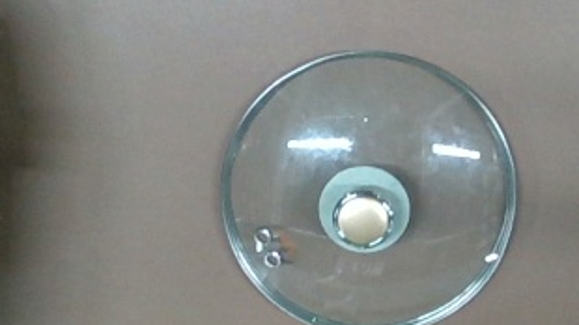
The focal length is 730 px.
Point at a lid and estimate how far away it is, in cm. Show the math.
Position in the image: (368, 176)
Endpoints: (223, 194), (516, 194)
Size in pixels = 516 - 223 = 293 px
Real size ≈ 24.2 cm
Depth = focal length * real size / size in pixels = 730 * 24.2 / 293 = 60.3 cm
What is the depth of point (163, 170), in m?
0.607
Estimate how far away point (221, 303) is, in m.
0.626
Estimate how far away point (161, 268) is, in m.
0.624
